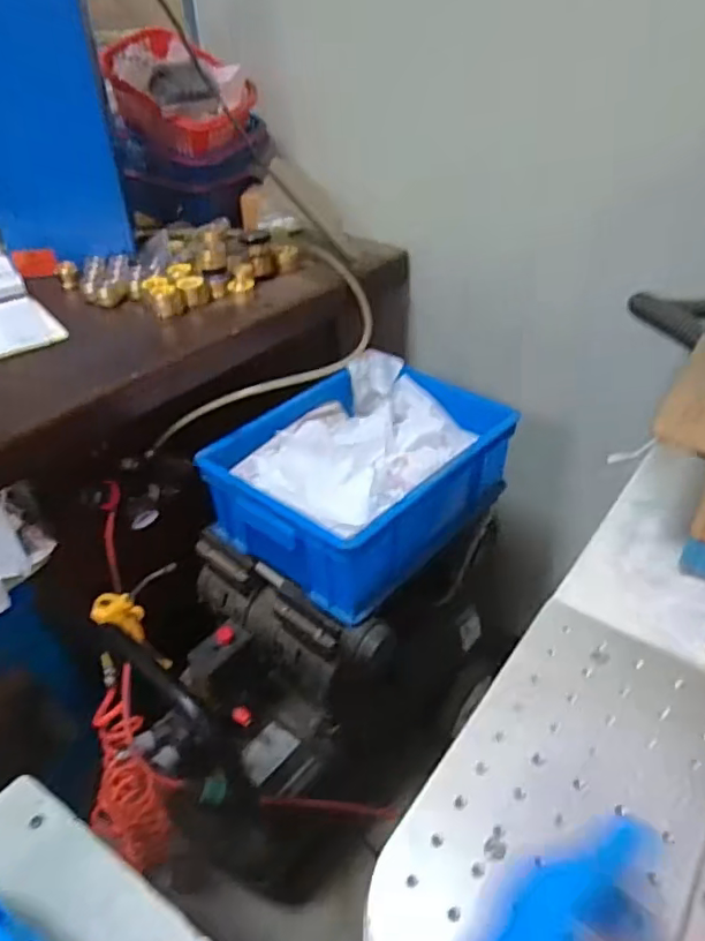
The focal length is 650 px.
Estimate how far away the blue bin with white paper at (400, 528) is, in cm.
84.0
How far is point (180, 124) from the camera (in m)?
0.935
